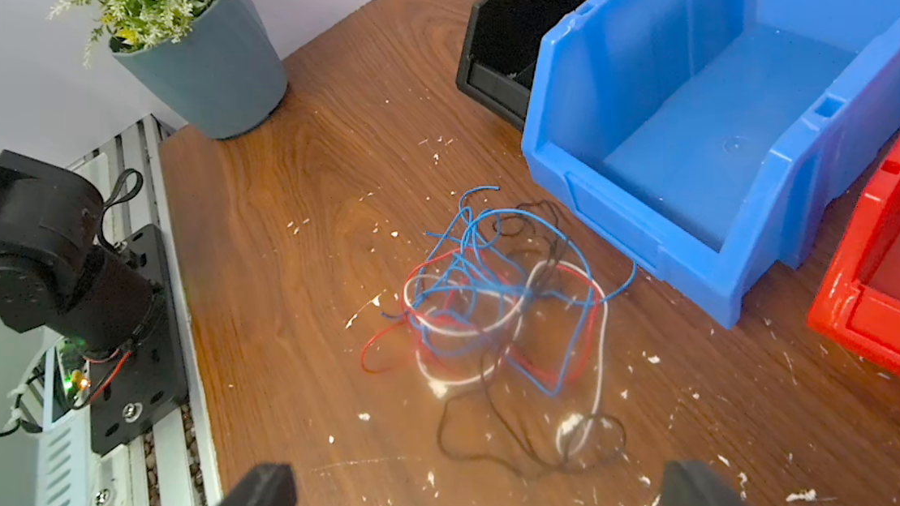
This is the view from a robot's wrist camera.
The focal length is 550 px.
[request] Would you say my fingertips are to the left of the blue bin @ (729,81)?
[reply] yes
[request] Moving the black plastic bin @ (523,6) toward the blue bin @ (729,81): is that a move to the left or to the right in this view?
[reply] right
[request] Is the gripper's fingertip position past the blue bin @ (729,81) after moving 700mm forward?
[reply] yes
